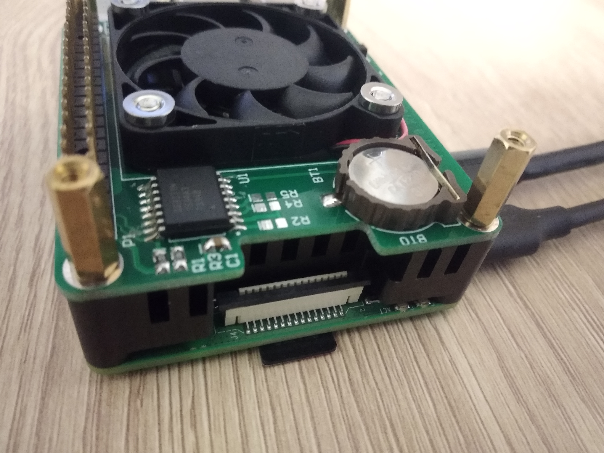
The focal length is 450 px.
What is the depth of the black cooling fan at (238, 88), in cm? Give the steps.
Opposite edges: (120, 130), (403, 110)
Physical size ≈ 4.8 cm
Size in pixels = √((403 - 120)² + (130 - 110)²) = 284 px
Distance = focal length · physical size / size in pixels = 450 · 4.8 / 284 = 7.6 cm
